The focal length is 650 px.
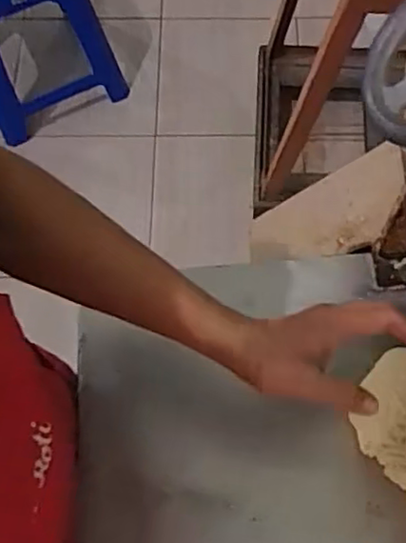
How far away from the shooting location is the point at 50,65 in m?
2.090

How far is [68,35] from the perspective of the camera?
2027 millimetres

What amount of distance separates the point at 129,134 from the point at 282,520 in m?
1.263

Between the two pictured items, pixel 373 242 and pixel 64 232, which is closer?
pixel 64 232

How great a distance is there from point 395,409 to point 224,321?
0.247 m

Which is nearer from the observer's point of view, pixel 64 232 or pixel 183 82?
pixel 64 232

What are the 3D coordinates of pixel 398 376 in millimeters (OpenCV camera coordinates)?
(216, 115, 705)

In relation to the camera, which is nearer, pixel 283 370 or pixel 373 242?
pixel 283 370

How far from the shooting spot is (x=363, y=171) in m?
0.793

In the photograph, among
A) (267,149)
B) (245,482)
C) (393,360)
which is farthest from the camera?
(267,149)

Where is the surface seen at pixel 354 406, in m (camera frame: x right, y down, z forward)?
(0.123, 0.109, 0.525)

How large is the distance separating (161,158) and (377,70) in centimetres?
136.6

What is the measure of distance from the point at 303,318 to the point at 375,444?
8.22 inches

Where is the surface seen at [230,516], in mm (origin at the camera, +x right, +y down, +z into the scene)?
(34, 291, 790)

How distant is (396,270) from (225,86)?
46.78 inches

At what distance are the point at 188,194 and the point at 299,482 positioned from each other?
1.087 m

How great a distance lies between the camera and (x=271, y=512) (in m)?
0.778

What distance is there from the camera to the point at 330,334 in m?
0.530

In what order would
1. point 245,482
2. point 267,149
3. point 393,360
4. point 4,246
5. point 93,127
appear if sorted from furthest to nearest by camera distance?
point 93,127 > point 267,149 > point 245,482 > point 393,360 > point 4,246

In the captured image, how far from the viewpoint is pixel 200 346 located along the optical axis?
542 millimetres

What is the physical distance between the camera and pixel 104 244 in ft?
1.725

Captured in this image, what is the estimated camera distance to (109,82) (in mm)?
1794

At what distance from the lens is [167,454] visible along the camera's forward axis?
824 mm
